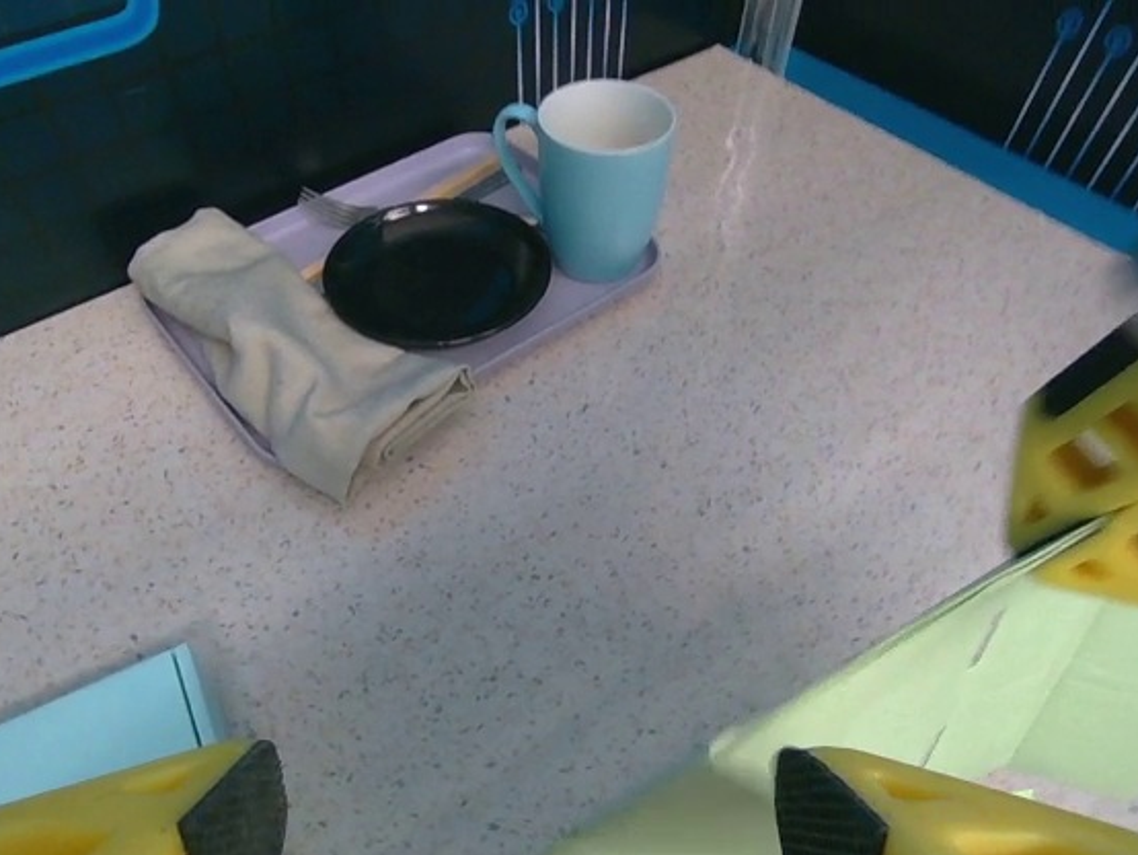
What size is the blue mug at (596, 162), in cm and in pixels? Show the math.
True size: about 11.7 cm
Opposite edges: (569, 85), (634, 265)
Size in pixels = sqrt((634 - 569)^2 + (265 - 85)^2) = 191 px
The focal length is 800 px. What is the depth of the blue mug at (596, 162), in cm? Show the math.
Depth = focal length * true size / size in pixels = 800 * 11.7 / 191 = 49.0 cm
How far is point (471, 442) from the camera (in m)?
0.465
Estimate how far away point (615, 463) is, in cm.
45.5
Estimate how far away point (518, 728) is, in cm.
36.4
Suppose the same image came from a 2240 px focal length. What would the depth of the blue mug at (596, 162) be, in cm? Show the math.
Depth = focal length * true size / size in pixels = 2240 * 11.7 / 191 = 137.2 cm
